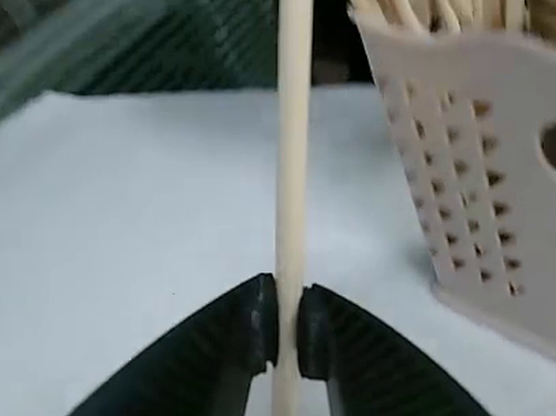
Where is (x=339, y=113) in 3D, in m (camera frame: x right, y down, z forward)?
(0.049, -0.076, 0.492)

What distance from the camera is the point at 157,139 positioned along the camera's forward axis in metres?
0.57

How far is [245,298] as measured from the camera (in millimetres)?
128

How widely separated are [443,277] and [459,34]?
14.5 centimetres

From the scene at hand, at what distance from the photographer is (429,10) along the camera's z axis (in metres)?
0.26

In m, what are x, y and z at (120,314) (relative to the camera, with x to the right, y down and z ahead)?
(-0.100, 0.068, 0.403)

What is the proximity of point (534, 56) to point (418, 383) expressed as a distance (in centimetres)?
12.0

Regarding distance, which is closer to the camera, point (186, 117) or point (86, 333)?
point (86, 333)

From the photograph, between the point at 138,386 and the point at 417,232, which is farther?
the point at 417,232

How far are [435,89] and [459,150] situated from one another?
28 mm

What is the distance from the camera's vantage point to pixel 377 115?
47.1cm

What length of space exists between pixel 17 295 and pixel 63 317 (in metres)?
0.06

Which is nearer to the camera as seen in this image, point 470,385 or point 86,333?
point 470,385

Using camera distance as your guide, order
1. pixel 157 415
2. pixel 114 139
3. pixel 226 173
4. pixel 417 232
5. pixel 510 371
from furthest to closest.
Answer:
pixel 114 139, pixel 226 173, pixel 417 232, pixel 510 371, pixel 157 415

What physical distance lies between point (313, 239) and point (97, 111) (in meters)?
0.36

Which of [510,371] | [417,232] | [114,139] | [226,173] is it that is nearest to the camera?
[510,371]

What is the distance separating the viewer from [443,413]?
91 millimetres

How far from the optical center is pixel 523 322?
280mm

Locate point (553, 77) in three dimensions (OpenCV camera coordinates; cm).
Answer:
(8.1, -3.9, 17.7)

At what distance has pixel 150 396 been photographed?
99mm

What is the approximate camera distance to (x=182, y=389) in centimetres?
10.1

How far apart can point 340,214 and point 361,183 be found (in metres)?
0.03

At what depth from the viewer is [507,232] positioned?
24.6cm
